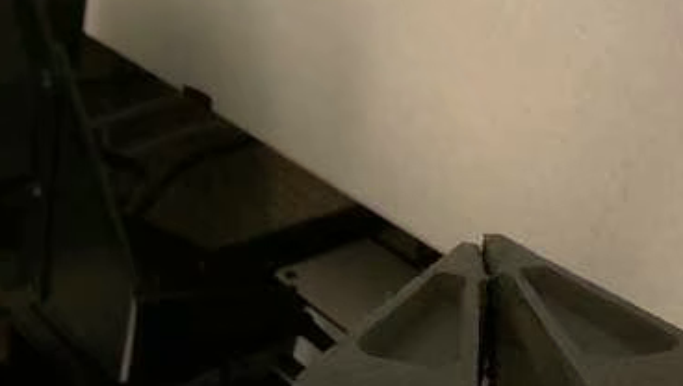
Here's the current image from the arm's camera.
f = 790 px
Query: Out of the spot at (618,119) and the spot at (225,71), which one is the farther away?
Result: The spot at (225,71).
Query: Out of the spot at (628,349) and the spot at (594,151), which one is the farther away?
Result: The spot at (594,151).
Query: Out of the spot at (643,277) and the spot at (15,86), which one is the farther away?
Result: The spot at (15,86).
Query: Estimate the distance between the camera and the spot at (633,127).
Result: ~31.1 centimetres.
Query: Could you tell me how far apart the spot at (643,277) and the spot at (618,119) really are?
Result: ~6.7 centimetres.
